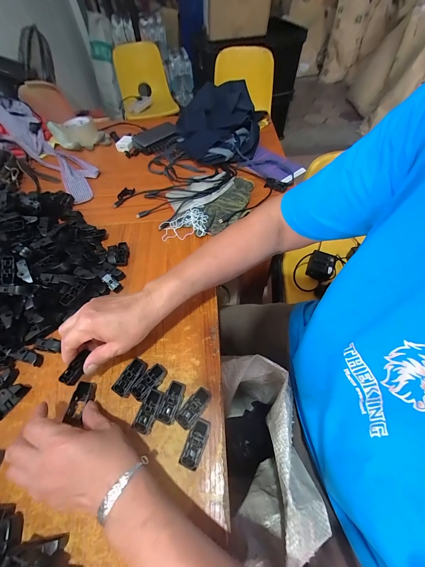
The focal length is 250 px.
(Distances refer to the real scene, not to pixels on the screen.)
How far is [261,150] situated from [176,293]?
54.9 cm

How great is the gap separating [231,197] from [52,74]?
4.987 feet

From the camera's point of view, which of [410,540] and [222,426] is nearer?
[410,540]

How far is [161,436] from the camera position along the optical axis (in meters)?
0.310

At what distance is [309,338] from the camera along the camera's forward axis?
13.07 inches

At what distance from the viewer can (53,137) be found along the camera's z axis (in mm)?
741

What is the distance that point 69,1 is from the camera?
1405mm

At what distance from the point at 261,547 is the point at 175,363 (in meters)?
0.244

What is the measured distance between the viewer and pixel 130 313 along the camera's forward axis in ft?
0.985

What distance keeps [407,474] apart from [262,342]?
0.884ft

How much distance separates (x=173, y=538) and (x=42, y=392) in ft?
0.839

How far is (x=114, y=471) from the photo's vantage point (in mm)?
235

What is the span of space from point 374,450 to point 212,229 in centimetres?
40.1

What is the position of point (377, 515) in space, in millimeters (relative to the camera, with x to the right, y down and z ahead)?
(140, 197, 208)

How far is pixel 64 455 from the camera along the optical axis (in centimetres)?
23.2

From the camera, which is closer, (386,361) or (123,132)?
(386,361)

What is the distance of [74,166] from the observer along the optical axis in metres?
0.649

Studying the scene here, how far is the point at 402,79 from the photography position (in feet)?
5.929

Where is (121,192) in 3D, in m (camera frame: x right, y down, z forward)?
(-0.213, -0.213, 0.574)

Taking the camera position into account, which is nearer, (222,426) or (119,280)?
(222,426)

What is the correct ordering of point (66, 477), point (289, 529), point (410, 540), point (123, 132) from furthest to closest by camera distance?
point (123, 132)
point (289, 529)
point (66, 477)
point (410, 540)

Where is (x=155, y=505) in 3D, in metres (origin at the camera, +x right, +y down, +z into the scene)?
(-0.052, 0.201, 0.222)

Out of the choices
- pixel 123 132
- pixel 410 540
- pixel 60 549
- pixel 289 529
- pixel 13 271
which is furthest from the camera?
pixel 123 132
